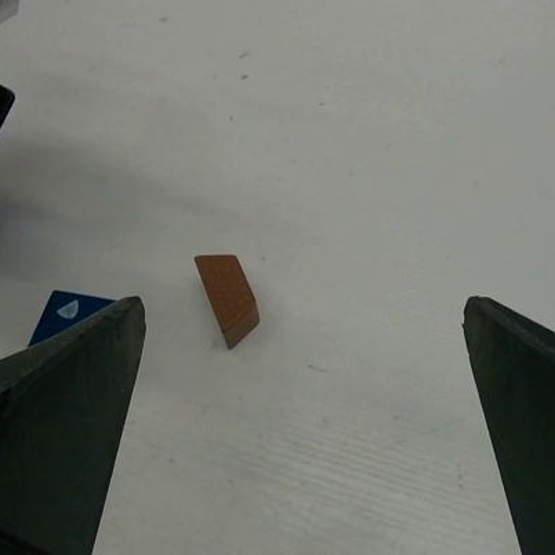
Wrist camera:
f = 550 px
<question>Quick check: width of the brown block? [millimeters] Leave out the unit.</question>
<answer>24</answer>
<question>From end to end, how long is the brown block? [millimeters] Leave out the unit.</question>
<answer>51</answer>
